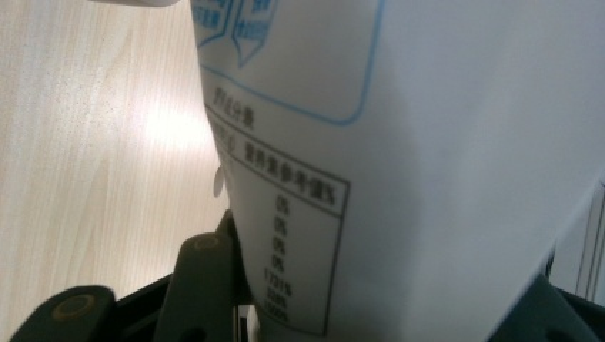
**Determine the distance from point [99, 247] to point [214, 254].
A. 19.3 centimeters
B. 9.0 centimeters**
A.

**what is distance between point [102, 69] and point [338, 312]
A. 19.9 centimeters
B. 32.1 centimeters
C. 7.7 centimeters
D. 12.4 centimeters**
A.

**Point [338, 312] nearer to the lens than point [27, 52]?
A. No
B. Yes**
B.

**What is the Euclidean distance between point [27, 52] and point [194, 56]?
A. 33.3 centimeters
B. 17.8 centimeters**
B.

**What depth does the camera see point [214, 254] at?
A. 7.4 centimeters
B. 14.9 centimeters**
A.

